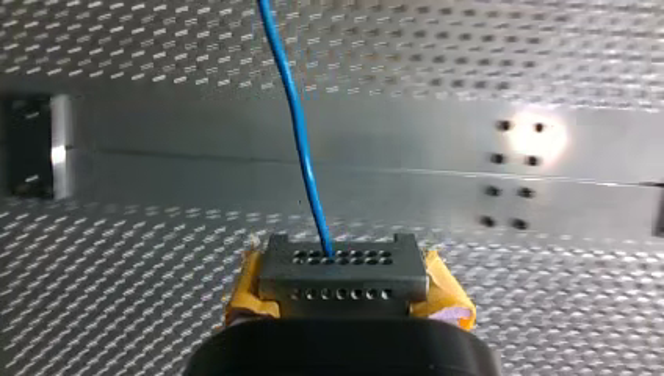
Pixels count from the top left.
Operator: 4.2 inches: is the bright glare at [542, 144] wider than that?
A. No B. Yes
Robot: A. No
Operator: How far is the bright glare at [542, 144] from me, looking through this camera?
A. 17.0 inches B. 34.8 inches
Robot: A. 17.0 inches
